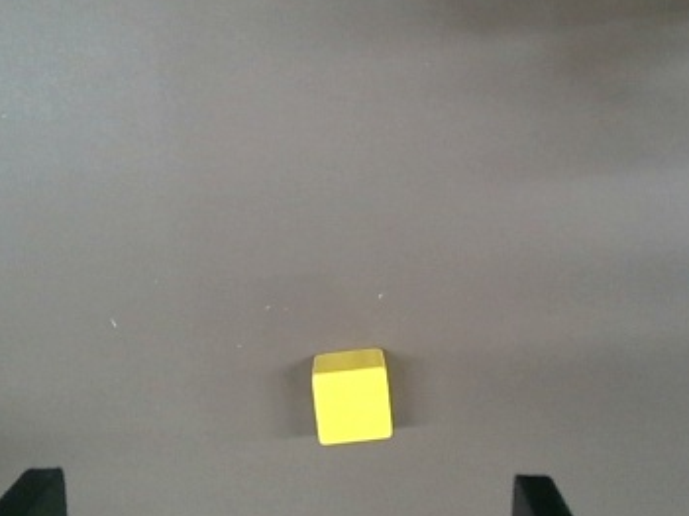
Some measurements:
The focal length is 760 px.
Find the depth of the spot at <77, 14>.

About 20.1 in

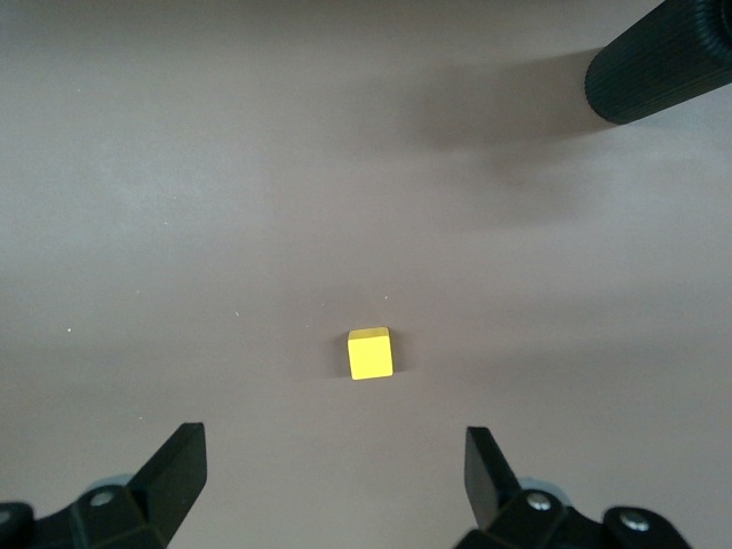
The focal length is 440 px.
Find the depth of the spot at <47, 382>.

About 22.7 in

